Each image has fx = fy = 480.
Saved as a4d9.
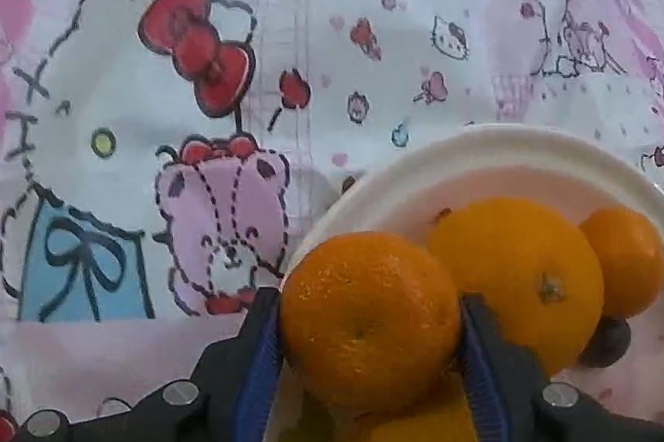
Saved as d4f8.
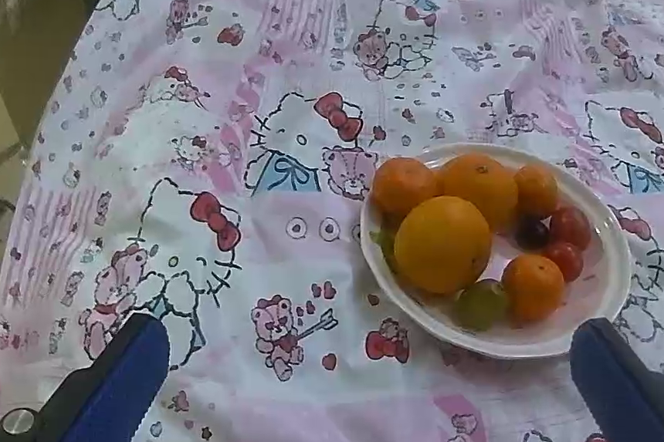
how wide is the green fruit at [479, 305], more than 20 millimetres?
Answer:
yes
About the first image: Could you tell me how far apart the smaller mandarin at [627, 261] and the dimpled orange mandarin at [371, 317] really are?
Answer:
Just about 105 millimetres.
